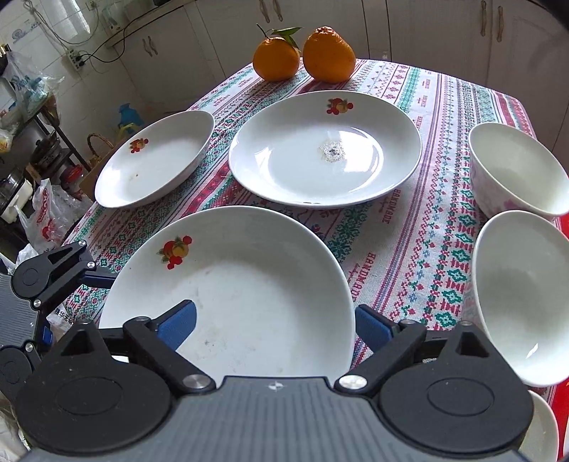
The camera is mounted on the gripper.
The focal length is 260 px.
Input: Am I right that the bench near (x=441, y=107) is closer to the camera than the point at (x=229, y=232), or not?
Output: No.
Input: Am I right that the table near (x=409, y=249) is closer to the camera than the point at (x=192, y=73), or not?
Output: Yes.
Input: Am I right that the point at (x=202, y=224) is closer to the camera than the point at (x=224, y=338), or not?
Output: No.
